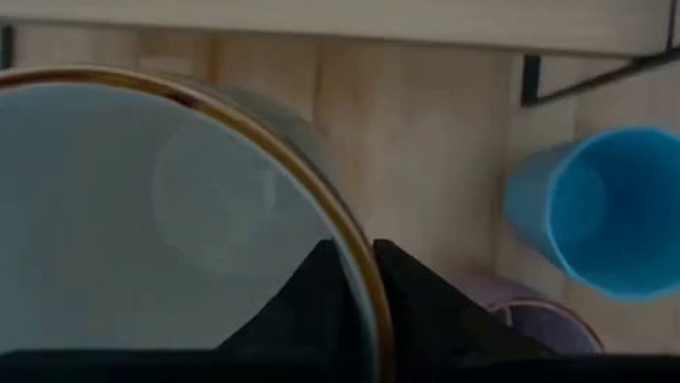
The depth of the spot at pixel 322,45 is 13.2 in.
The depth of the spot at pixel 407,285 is 3.2 in.
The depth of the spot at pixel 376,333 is 3.1 in.
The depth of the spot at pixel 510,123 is 13.3 in.
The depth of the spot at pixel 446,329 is 2.6 in.
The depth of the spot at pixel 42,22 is 7.6 in.
